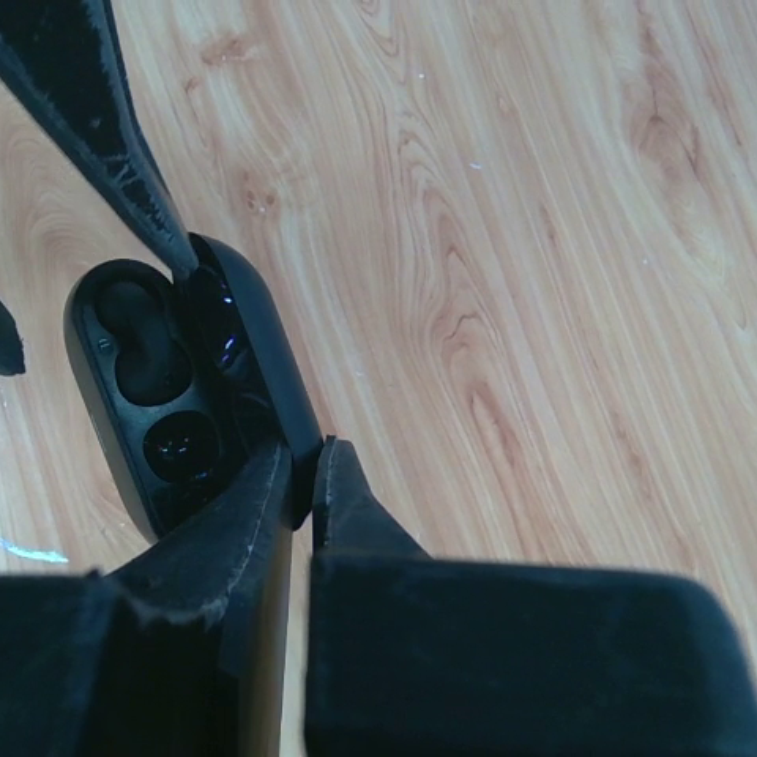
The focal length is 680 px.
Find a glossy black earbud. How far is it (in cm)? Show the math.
Location: (175, 447)
Opposite edges: (149, 464), (215, 431)
Size in the image = sqrt((215 - 149)^2 + (464 - 431)^2) = 74 px
Real size: about 1.5 cm
Distance from the camera = focal length * real size / size in the image = 680 * 1.5 / 74 = 13.8 cm
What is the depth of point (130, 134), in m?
0.09
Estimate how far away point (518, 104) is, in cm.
42.5
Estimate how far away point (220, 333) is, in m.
0.14
